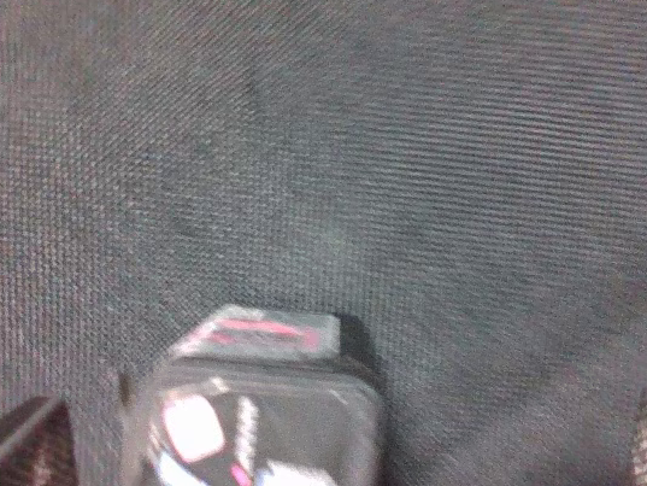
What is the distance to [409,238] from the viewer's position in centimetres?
20.0

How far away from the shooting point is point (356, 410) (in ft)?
0.458

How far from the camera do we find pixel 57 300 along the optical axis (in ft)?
0.670

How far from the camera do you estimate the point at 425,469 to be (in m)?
0.204

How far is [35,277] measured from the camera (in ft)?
0.669

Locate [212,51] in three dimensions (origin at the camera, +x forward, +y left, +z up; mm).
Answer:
(196, 29, 51)

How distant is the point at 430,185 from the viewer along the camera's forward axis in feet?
0.651

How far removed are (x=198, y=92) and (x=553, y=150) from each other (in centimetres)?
9.6

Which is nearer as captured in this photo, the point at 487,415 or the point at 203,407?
the point at 203,407

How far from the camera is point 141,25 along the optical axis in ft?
0.642

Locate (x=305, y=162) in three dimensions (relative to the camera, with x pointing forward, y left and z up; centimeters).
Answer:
(19.9, 0.5, 2.2)

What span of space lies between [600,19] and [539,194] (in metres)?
0.047

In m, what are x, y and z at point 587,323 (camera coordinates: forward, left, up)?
(0.201, -0.072, -0.022)

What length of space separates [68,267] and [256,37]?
0.080 metres

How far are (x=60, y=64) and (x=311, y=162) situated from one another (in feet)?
0.232

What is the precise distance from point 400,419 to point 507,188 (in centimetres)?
7.0

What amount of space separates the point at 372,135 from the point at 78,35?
0.082 meters

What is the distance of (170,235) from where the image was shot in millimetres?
202

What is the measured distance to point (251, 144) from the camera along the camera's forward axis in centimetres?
19.8

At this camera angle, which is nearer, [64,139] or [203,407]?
[203,407]
